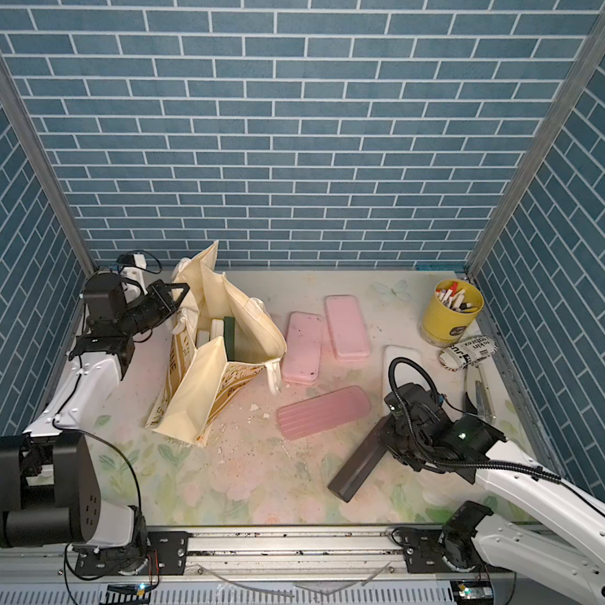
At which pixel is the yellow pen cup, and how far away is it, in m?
(453, 305), 1.015 m
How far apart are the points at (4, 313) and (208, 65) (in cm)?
67.8
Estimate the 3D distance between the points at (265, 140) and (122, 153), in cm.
35.1
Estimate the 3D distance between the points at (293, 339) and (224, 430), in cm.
28.8
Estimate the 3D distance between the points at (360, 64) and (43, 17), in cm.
62.5
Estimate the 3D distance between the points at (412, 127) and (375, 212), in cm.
24.4
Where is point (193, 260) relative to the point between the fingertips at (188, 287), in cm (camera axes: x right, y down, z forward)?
1.1, -5.8, 0.1
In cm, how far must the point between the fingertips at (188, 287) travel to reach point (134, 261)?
12.2
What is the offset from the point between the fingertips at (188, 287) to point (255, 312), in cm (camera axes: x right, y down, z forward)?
14.1, 5.1, -2.7
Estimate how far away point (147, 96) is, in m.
0.875
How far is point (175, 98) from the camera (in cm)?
87.9
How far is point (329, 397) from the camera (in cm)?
95.8
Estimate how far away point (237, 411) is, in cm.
94.5
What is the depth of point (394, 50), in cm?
80.4
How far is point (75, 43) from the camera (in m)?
0.797
